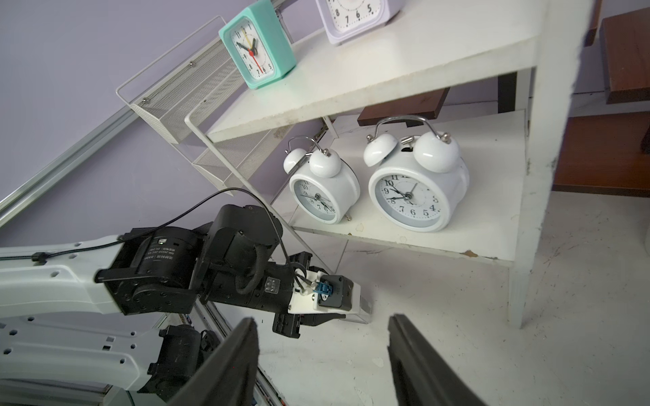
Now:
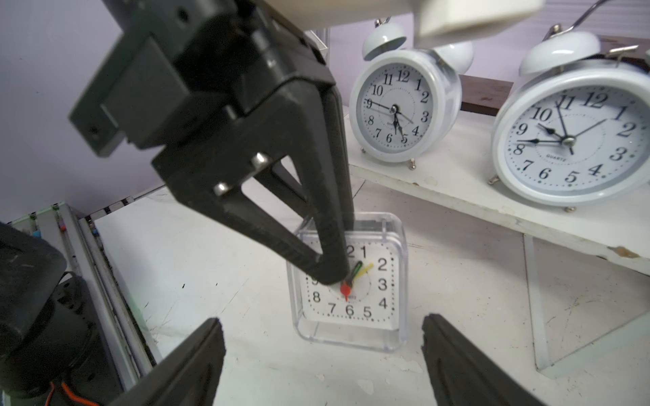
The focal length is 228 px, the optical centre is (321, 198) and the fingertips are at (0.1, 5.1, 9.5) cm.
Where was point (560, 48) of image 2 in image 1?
[375, 150]
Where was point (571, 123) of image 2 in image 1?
[404, 186]
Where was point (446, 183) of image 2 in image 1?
[368, 226]
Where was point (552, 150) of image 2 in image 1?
[407, 200]
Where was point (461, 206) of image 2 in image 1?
[378, 242]
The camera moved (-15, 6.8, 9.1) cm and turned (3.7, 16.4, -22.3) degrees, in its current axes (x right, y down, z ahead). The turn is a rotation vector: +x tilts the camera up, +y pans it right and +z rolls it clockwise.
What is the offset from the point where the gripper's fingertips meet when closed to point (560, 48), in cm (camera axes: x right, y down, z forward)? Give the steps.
In image 1: (375, 150)
Lens distortion: small
Without the rotation = (375, 150) rotated by (-3.7, -16.4, 22.3) degrees = (321, 177)
Disparity in x = 321 - 560 = -239 px
Pixels from centre = 321 - 321 = 0 px
Depth = (focal length × move right - pixels from centre × move ahead) / disparity = (228 × (-15) - 0 × 9.1) / (-239) = (-3420 - 0) / (-239) = -3420 / (-239) = 14.3 cm
Right of the camera ≈ 15.1 cm
Down from the camera ≈ -8.8 cm
From the fingertips = (right, down, depth) - fingertips = (15.1, -8.8, 14.3) - (0.1, 5.1, 9.5) = (15.0, -13.9, 4.8) cm
Between the fingers? no
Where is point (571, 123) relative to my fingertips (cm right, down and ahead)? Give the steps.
In image 1: (404, 186)
Lens distortion: small
Without the rotation = (404, 186) rotated by (-3.7, -16.4, 22.3) degrees = (333, 219)
Disparity in x = 333 - 571 = -238 px
Pixels from centre = 333 - 321 = 12 px
Depth = (focal length × move right - pixels from centre × move ahead) / disparity = (228 × (-15) - 12 × 9.1) / (-238) = (-3420 - 109.2) / (-238) = -3529.2 / (-238) = 14.8 cm
Right of the camera ≈ 16.3 cm
Down from the camera ≈ -4.5 cm
From the fingertips = (right, down, depth) - fingertips = (16.3, -4.5, 14.8) - (0.1, 5.1, 9.5) = (16.2, -9.6, 5.3) cm
Between the fingers? no
